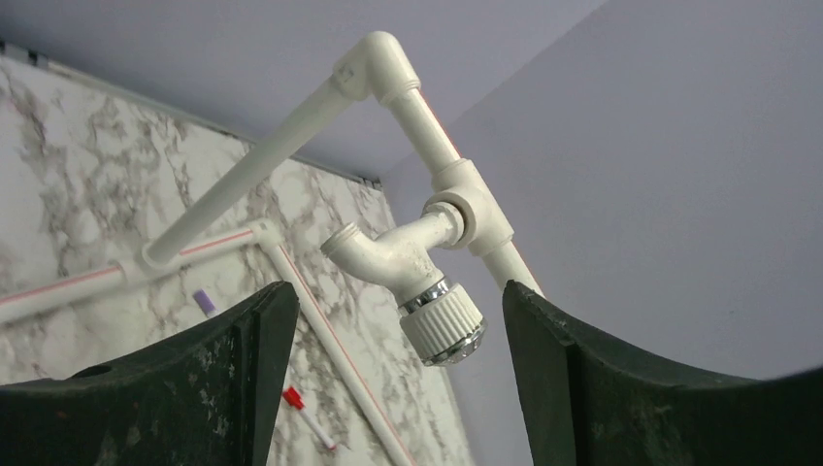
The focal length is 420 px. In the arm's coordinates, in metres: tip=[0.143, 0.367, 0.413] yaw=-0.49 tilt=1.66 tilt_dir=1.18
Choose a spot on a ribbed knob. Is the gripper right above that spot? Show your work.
Ribbed knob: pixel (438, 327)
Going straight down, the gripper lands: below the picture
Offset right in the picture ≈ 0.047 m
Offset up in the picture ≈ 0.017 m
Picture right, in the arm's axes = (cos(yaw), sin(yaw)) = (cos(-0.49), sin(-0.49)) = (0.882, -0.471)
Picture up, in the arm's axes = (-sin(yaw), cos(yaw)) = (0.471, 0.882)
Move = offset right × picture right + offset up × picture up = 0.047 × (0.882, -0.471) + 0.017 × (0.471, 0.882) = (0.049, -0.007) m
Goal = tip + move = (0.143, 0.367) + (0.049, -0.007) = (0.192, 0.360) m
Length of the move = √(0.049² + (-0.007)²) = 0.049 m
Lined up (within 0.02 m)? 0.049 ≥ 0.02, so no
